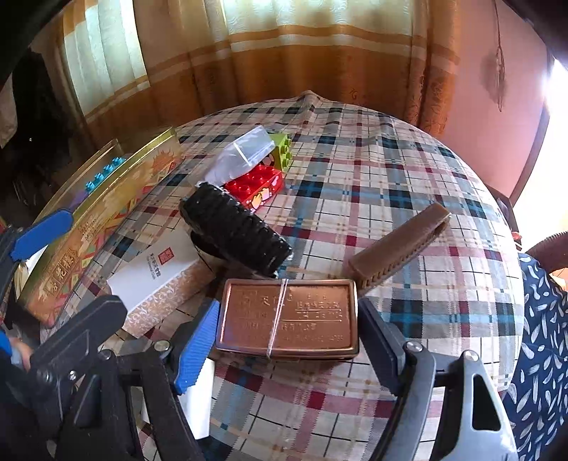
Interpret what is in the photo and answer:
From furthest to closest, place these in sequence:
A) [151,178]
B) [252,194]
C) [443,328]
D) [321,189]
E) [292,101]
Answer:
[292,101] > [151,178] > [321,189] > [252,194] > [443,328]

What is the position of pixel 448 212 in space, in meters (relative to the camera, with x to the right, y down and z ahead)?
(0.118, -0.023, 0.126)

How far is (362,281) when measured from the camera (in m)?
0.113

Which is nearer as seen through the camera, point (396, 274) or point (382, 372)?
point (382, 372)

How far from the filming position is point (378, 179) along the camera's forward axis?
19.0cm

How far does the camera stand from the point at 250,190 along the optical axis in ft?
0.554

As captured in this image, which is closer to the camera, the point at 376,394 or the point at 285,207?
the point at 376,394

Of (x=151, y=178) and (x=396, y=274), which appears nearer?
(x=396, y=274)

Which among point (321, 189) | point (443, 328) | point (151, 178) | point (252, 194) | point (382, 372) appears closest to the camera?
point (382, 372)

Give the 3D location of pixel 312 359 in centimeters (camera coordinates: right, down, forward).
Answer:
(1.3, 5.6, 9.5)

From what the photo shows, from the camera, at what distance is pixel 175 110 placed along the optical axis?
1.915 ft

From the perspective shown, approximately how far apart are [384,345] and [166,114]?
841 mm

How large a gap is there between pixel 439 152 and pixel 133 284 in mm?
339

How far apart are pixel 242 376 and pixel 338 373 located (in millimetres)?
51

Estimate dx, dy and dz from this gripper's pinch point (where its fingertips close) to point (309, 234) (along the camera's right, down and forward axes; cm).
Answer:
(1.5, -4.3, 3.0)

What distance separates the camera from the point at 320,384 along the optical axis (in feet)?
0.306

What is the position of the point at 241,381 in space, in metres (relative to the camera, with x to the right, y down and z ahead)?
(-0.024, 0.074, 0.099)

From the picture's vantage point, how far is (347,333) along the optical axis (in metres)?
0.097

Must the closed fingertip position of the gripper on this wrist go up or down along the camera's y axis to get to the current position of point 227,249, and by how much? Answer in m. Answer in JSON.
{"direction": "up", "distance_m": 0.033}

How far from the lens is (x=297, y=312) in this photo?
10.7 cm

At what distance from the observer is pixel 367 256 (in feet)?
0.378

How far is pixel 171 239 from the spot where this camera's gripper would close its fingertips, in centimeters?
9.1

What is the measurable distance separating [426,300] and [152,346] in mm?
146

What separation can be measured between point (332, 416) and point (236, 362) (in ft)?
0.196

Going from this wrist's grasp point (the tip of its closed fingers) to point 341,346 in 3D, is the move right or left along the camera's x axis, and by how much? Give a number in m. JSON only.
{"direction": "right", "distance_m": 0.025}

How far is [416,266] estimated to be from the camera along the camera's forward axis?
12.8cm

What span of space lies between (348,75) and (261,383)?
637 mm
